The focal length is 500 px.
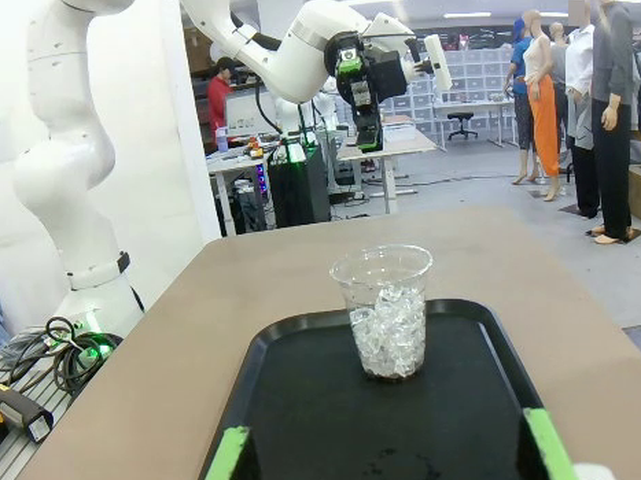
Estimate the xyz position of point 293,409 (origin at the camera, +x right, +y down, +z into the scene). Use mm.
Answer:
(-24, 143, 408)

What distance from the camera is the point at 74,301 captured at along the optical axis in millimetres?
808

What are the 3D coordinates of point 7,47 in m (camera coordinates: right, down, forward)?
(-1.359, -0.857, 1.768)

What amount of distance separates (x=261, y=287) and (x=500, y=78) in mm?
5656

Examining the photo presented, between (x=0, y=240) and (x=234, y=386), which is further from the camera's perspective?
(x=0, y=240)

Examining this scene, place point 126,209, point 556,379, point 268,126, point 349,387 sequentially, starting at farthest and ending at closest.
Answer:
point 268,126, point 126,209, point 349,387, point 556,379

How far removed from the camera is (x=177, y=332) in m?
0.607

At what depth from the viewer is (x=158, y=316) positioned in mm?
677

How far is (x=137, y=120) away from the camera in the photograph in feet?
5.832

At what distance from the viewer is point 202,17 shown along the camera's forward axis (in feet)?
2.410

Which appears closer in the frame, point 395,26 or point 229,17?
point 395,26

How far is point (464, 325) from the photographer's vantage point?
48.8cm

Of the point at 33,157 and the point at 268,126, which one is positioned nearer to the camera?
the point at 33,157

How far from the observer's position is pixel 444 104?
18.491 feet

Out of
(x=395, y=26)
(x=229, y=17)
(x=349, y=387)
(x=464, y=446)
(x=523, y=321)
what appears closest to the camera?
(x=464, y=446)

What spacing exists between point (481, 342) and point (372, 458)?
0.580 ft

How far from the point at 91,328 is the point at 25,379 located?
158 mm

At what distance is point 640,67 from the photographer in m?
3.484

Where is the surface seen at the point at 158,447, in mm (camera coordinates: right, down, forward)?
(-138, 173, 382)

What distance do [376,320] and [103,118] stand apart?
67.39 inches

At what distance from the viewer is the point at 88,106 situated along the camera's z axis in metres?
0.777

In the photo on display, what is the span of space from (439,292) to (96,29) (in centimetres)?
170.5

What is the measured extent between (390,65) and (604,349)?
0.423 metres
